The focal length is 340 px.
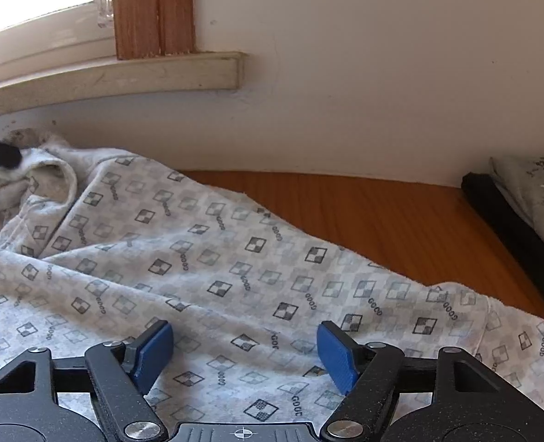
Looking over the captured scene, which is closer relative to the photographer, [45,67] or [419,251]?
[419,251]

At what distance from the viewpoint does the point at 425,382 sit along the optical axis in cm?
7.9

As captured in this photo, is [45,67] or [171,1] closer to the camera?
[171,1]

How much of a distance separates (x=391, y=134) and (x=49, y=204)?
0.288 metres

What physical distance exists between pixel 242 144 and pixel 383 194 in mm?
137

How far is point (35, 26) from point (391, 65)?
0.417 meters

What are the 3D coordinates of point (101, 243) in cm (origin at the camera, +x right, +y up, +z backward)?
(-9.2, -1.1, -16.9)

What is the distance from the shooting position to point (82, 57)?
341mm

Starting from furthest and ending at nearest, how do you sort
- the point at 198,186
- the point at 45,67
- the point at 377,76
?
the point at 45,67 > the point at 377,76 > the point at 198,186

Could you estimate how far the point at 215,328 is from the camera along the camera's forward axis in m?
0.131

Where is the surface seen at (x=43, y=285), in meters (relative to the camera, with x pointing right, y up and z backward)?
(-0.107, -0.029, -0.134)

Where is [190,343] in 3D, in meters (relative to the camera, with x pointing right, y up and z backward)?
(-0.031, -0.047, -0.126)

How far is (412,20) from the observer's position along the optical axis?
0.251 metres

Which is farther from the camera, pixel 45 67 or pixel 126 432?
pixel 45 67

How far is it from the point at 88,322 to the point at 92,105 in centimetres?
23.6

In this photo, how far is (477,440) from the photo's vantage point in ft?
0.151

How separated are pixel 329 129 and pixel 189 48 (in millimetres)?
142

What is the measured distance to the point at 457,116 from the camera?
0.974ft

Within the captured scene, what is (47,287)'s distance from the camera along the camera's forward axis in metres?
0.133

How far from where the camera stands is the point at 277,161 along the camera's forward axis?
12.65 inches

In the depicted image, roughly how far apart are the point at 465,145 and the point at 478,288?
0.174 m

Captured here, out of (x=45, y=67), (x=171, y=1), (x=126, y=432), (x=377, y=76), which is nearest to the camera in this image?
(x=126, y=432)

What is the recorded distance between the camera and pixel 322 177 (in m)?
0.323
